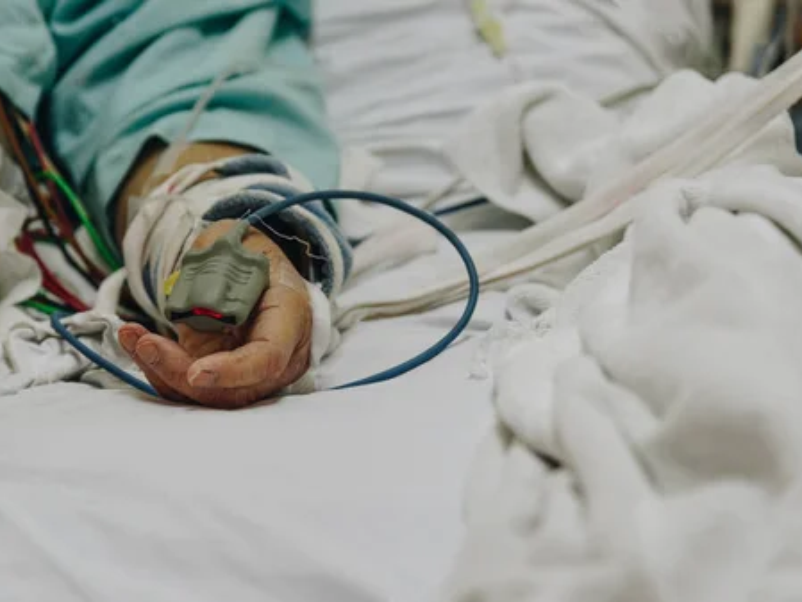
1. Next, the distance between the point at (302, 131) and the blue cable seen at (304, 200). A rough figure will do.
Roughly 0.3 meters.
2. How much distance separates the camera from the blue cable seen at (304, 200)? A rough figure will do.
1.2 meters or so.
3. Which is farther out, the point at (302, 131) or the pulse oximeter clip?
It's the point at (302, 131).
4. The point at (618, 25) and the point at (624, 486): which one is nearer to the camera?
Should be the point at (624, 486).
5. Give me the direct distance from the pulse oximeter clip seen at (218, 284) to the point at (618, 25). A rough figure will do.
I get 0.7 meters.
